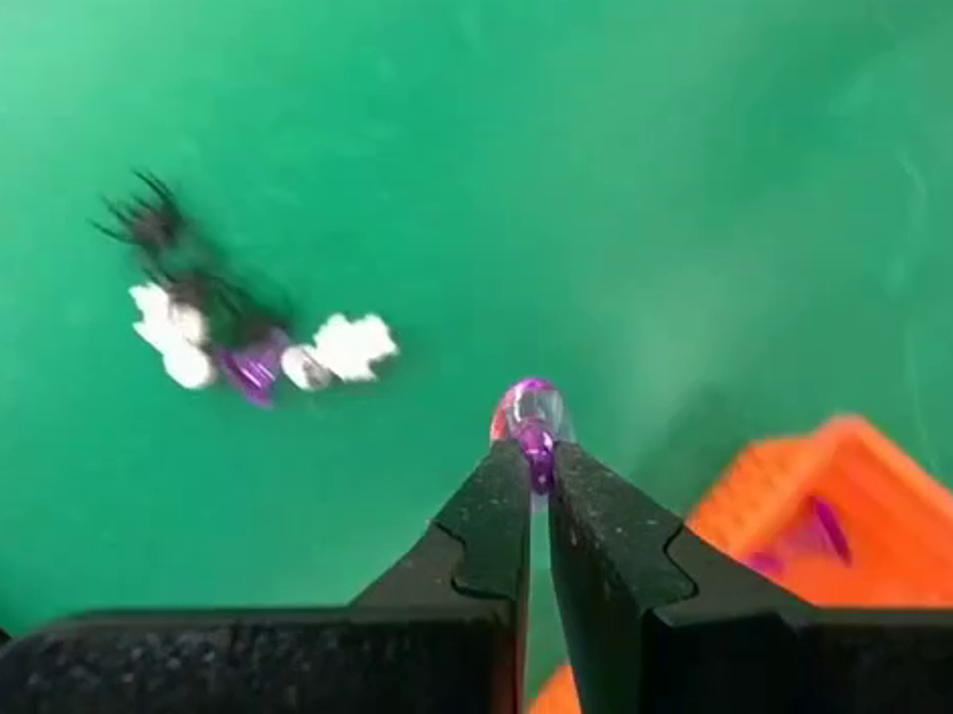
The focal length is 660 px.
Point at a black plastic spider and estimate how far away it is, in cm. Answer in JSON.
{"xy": [152, 221], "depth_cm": 22.1}
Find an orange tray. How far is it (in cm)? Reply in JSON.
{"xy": [826, 510], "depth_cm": 22.2}
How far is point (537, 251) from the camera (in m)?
0.224
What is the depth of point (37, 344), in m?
0.224
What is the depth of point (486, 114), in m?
0.221
